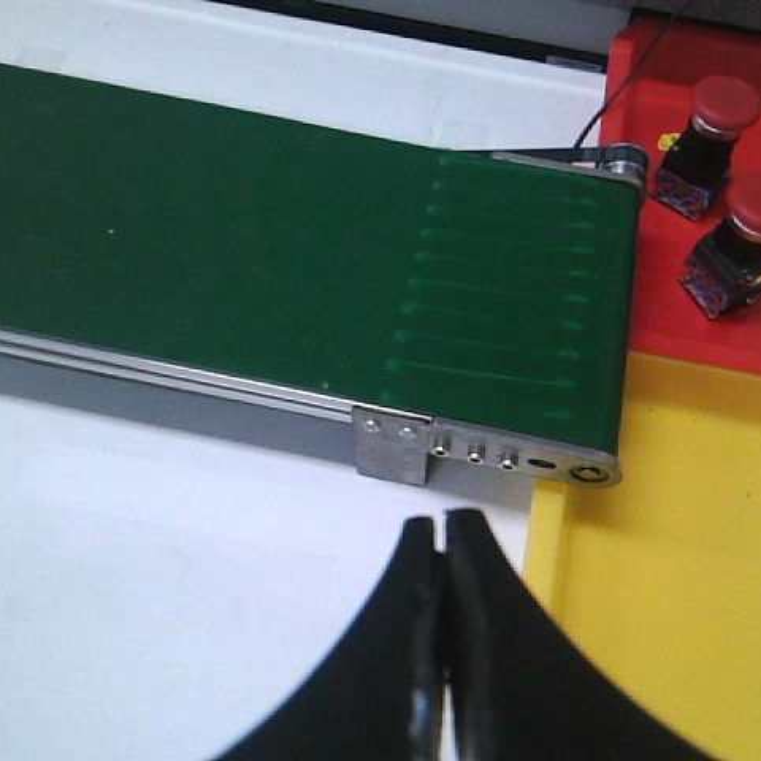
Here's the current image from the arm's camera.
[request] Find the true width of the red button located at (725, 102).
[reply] About 1.4in, judging by the image.
